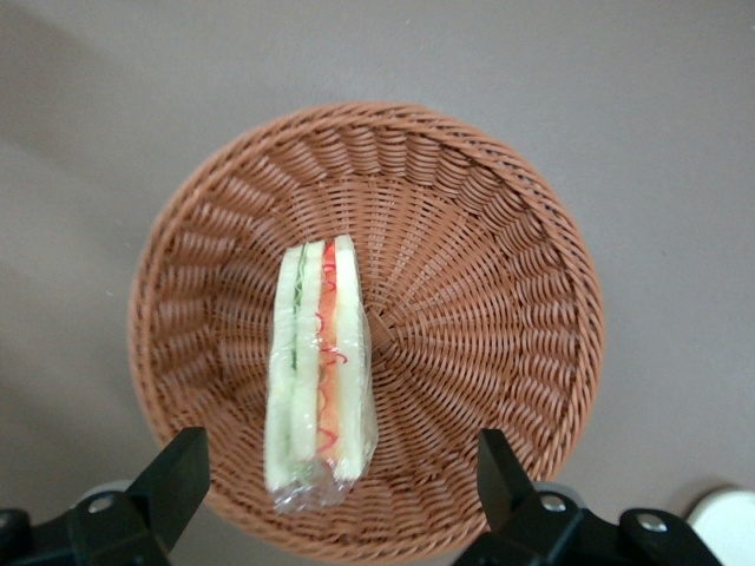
Q: Would the part of the basket located at (555, 284) be in the half of this photo touching the neighbouring image if the neighbour went on the right?
A: yes
Q: Is the basket located at (555, 284) closer to the right or left edge of the photo?
A: right
